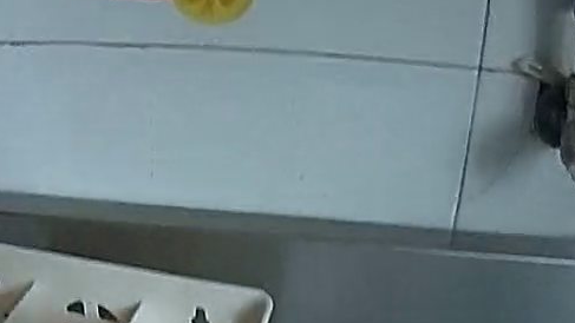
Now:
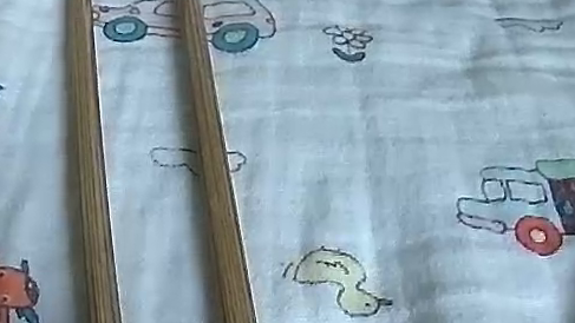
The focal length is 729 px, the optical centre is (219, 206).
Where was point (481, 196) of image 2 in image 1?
out of view
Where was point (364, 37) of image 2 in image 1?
out of view
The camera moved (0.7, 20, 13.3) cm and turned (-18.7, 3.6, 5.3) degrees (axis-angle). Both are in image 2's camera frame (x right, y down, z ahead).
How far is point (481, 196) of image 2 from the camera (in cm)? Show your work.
Same point in image 1: out of view, so can't triangulate
Depth by eye ~ 15.8 cm
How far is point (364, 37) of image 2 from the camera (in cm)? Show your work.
Same point in image 1: out of view, so can't triangulate
Depth by eye ~ 19.8 cm
